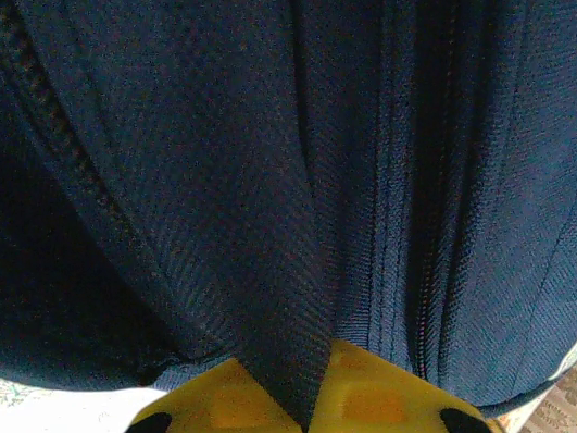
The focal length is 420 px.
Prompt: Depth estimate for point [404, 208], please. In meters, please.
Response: ~0.091 meters

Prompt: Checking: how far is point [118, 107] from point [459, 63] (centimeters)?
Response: ~5.8 centimeters

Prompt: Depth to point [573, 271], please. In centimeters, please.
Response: ~11.1 centimeters

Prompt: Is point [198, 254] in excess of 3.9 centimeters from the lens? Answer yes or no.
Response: Yes

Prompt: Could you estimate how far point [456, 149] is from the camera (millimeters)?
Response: ~82 millimeters

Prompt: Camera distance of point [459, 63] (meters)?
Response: ~0.074 meters

